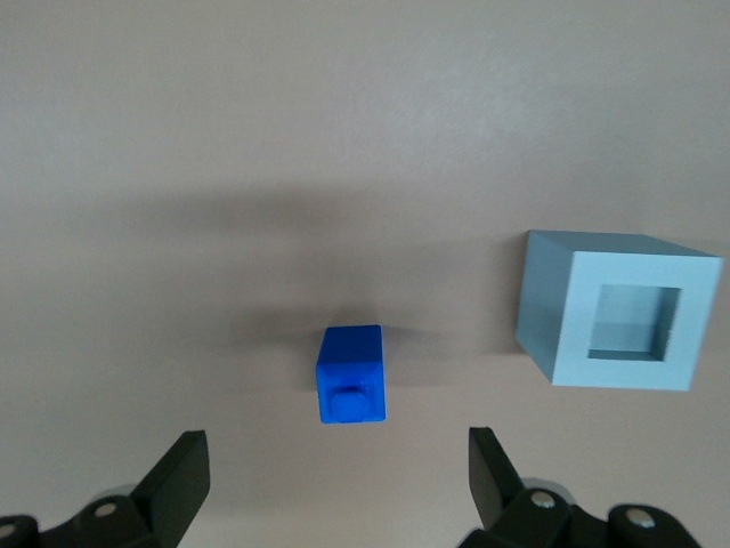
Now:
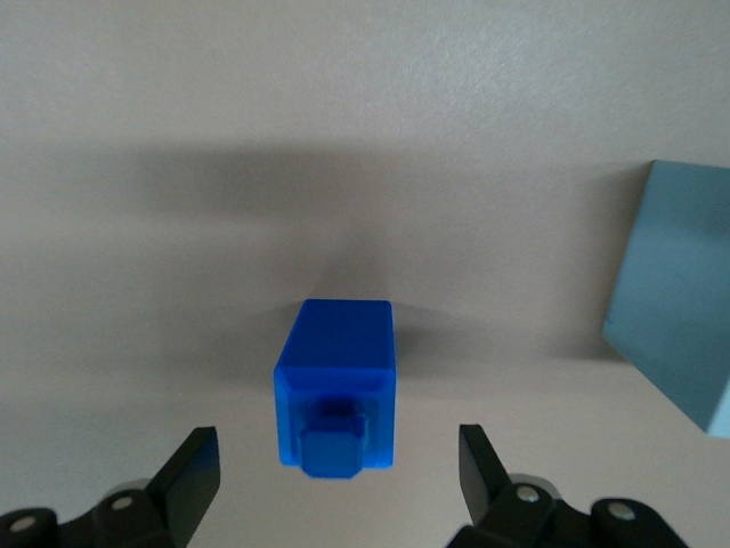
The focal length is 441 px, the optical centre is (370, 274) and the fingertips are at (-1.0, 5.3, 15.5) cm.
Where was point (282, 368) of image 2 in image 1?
[320, 365]
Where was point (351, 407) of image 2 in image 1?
[359, 384]
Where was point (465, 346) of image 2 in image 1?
[428, 349]
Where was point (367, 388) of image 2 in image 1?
[368, 372]
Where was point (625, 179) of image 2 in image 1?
[514, 242]
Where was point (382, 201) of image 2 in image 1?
[370, 264]
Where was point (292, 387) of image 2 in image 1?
[326, 375]
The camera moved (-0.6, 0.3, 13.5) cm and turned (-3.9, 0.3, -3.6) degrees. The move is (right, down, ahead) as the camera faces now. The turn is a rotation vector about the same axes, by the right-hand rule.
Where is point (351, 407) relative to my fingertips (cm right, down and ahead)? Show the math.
In image 1: (359, 384)
Lens distortion: small
With the camera's turn undone = (359, 384) rotated by (3.9, -0.3, 3.6) degrees = (351, 352)
Parallax in y = 352 − 407 = -55 px
Pixels from centre = 352 − 274 = 78 px
Depth = (focal length × move down − pixels from centre × move ahead) / parallax = (441 × 0.3 − 78 × 13.5) / (-55) = (132.3 − 1053) / (-55) = -920.7 / (-55) = 16.7 cm
Right of the camera = (x − centre x) × depth / focal length = (351 − 370) × 16.7 / 441 = -0.7 cm
Down from the camera = (y − centre y) × depth / focal length = (407 − 274) × 16.7 / 441 = 5.0 cm
From the fingertips = (right, down, depth) − fingertips = (-0.7, 5.0, 16.7) − (-1.0, 5.3, 15.5) = (0.3, -0.3, 1.2) cm
Is that point where the fingertips would close? maybe
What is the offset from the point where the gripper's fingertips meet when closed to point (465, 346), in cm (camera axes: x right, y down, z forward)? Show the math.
In image 1: (428, 349)
Lens distortion: small
With the camera's turn undone = (428, 349) rotated by (3.9, -0.3, 3.6) degrees = (421, 322)
Parallax in x = 421 − 465 = -44 px
Pixels from centre = 421 − 370 = 51 px
Depth = (focal length × move right − pixels from centre × move ahead) / parallax = (441 × (-0.6) − 51 × 13.5) / (-44) = (-264.6 − 688.5) / (-44) = -953.1 / (-44) = 21.7 cm
Right of the camera = (x − centre x) × depth / focal length = (465 − 370) × 21.7 / 441 = 4.7 cm
Down from the camera = (y − centre y) × depth / focal length = (346 − 274) × 21.7 / 441 = 3.5 cm
From the fingertips = (right, down, depth) − fingertips = (4.7, 3.5, 21.7) − (-1.0, 5.3, 15.5) = (5.7, -1.8, 6.2) cm
Is that point where the fingertips would close? no
